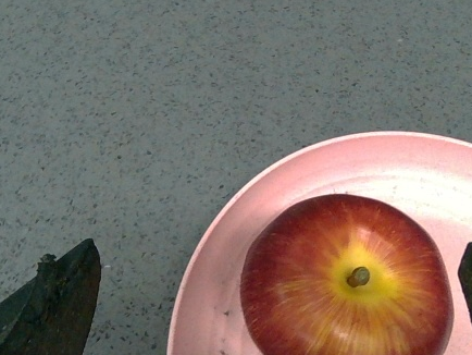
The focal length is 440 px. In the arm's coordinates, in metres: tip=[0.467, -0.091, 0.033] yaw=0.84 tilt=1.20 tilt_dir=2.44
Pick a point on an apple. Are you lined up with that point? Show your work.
Apple: pixel (347, 300)
Going straight down, the gripper lands at: (268, 339)
Gap right in the image: about 0.025 m
Gap up in the image: about 0.008 m
Image right, in the arm's axes = (cos(yaw), sin(yaw)) = (cos(0.84), sin(0.84)) = (0.667, 0.745)
Image up, in the arm's axes = (-sin(yaw), cos(yaw)) = (-0.745, 0.667)
Move = gap right * image right + gap up * image up = 0.025 * (0.667, 0.745) + 0.008 * (-0.745, 0.667) = (0.011, 0.024) m
Goal = tip + move = (0.467, -0.091) + (0.011, 0.024) = (0.478, -0.067) m
Length of the move = sqrt(0.011^2 + 0.024^2) = 0.026 m
Lined up (within 0.02 m)? 0.026 >= 0.02, so no
